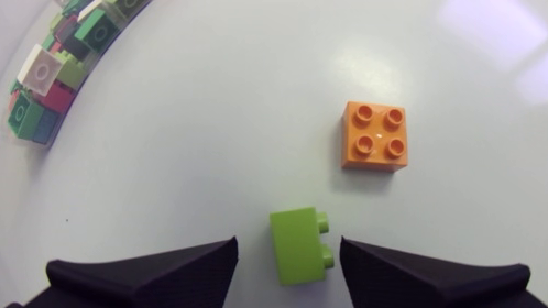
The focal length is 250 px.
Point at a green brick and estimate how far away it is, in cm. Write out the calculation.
Position in the image: (304, 256)
Opposite edges: (274, 250), (320, 243)
Span in pixels = sqrt((320 - 274)^2 + (250 - 243)^2) = 47 px
Actual span ≈ 1.9 cm
Distance = focal length * actual span / span in pixels = 250 * 1.9 / 47 = 10.1 cm
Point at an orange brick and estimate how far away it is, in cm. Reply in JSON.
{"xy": [375, 139], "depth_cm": 11.7}
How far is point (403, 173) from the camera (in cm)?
13.2
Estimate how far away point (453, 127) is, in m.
0.13
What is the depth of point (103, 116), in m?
0.15
